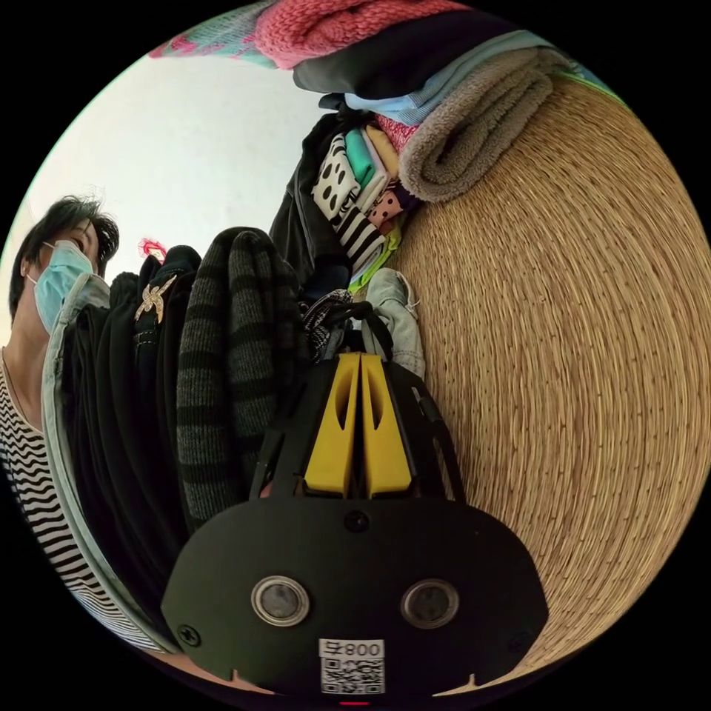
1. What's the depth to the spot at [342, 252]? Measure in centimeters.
Somewhere near 26.6 centimeters.
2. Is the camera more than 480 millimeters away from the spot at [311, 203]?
Nope
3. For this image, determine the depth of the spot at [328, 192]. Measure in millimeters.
About 234 millimeters from the camera.
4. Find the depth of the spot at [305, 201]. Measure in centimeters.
About 25.0 centimeters from the camera.
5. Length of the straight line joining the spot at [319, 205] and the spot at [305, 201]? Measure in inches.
It comes to 0.9 inches.
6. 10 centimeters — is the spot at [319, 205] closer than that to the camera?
Nope
